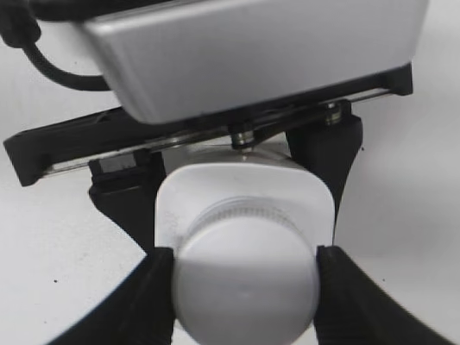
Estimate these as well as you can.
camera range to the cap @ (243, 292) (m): 0.104
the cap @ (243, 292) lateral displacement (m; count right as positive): -0.001
